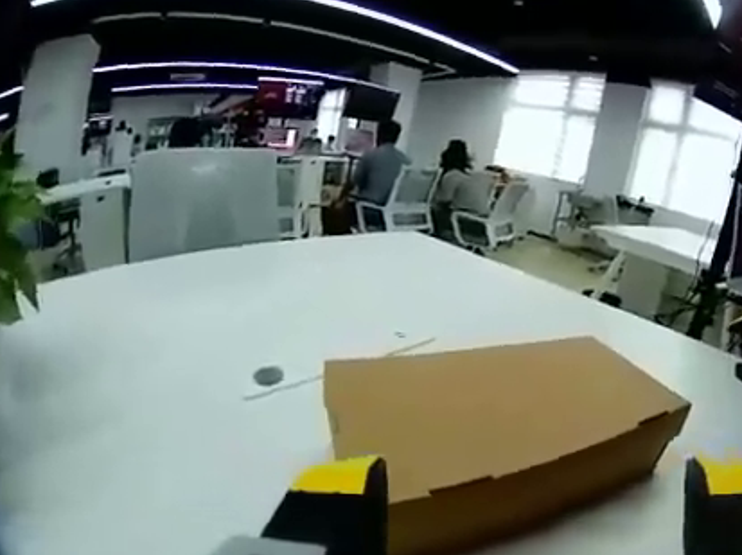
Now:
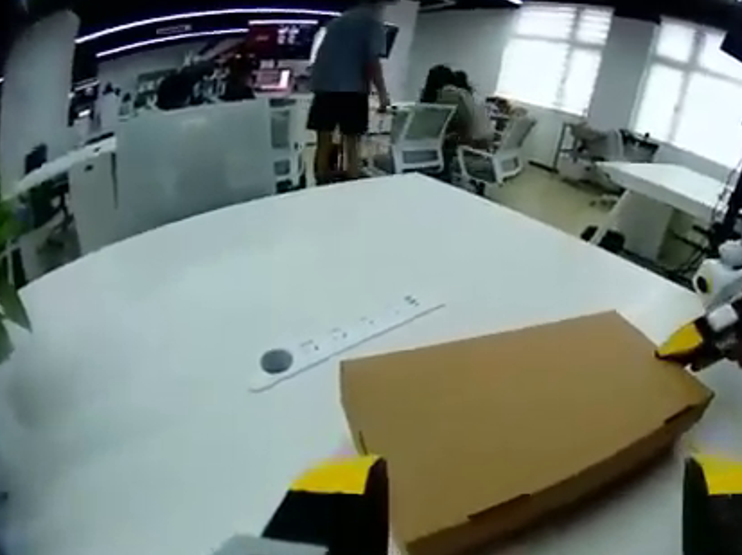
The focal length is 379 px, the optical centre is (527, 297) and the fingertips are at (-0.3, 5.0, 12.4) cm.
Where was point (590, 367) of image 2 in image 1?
[563, 376]
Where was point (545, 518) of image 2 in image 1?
[522, 525]
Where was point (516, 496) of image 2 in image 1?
[481, 478]
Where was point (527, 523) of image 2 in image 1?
[502, 526]
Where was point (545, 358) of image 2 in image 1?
[519, 367]
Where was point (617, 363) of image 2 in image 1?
[591, 377]
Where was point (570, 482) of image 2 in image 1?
[542, 474]
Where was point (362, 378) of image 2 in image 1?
[346, 379]
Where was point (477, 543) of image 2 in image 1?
[452, 538]
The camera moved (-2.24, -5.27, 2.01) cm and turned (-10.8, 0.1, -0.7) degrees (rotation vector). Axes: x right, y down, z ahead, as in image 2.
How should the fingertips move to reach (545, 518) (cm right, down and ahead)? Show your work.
In image 1: (522, 525)
Lens distortion: large, but it mostly cancels out here
With the camera's turn undone = (522, 525) rotated by (10.8, -0.1, 0.7) degrees = (520, 437)
Parallax in y = 437 - 518 = -81 px
Pixels from centre = 437 - 297 = 140 px
Depth = (focal length * move down - pixels from centre * move ahead) / parallax = (379 * (-5.27) - 140 * 2.01) / (-81) = (-1997.33 - 281.4) / (-81) = -2278.73 / (-81) = 28.1 cm
Right of the camera ≈ 1.5 cm
Down from the camera ≈ 18.7 cm
From the fingertips = (right, down, depth) - fingertips = (1.5, 18.7, 28.1) - (-0.3, 5.0, 12.4) = (1.8, 13.7, 15.7) cm
Between the fingers? no
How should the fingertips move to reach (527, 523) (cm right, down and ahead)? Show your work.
In image 1: (502, 526)
Lens distortion: large, but it mostly cancels out here
With the camera's turn undone = (502, 526) rotated by (10.8, -0.1, 0.7) degrees = (501, 437)
Parallax in y = 437 - 523 = -86 px
Pixels from centre = 437 - 297 = 140 px
Depth = (focal length * move down - pixels from centre * move ahead) / parallax = (379 * (-5.27) - 140 * 2.01) / (-86) = (-1997.33 - 281.4) / (-86) = -2278.73 / (-86) = 26.5 cm
Right of the camera ≈ 0.0 cm
Down from the camera ≈ 18.1 cm
From the fingertips = (right, down, depth) - fingertips = (0.0, 18.1, 26.5) - (-0.3, 5.0, 12.4) = (0.3, 13.1, 14.1) cm
Between the fingers? no
